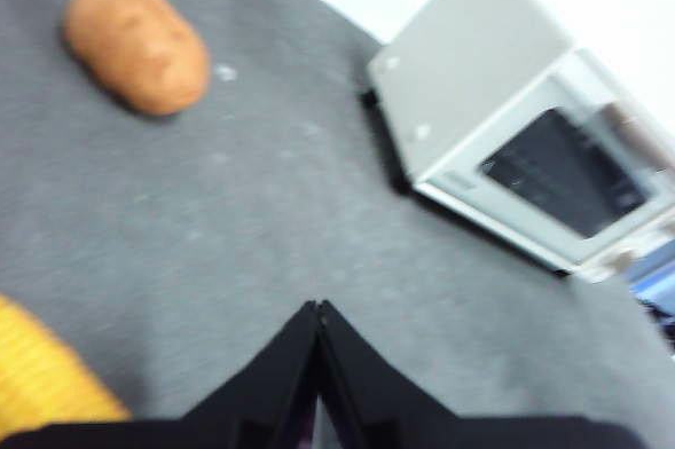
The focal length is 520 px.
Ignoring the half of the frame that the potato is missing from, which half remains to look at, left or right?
left
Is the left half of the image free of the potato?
no
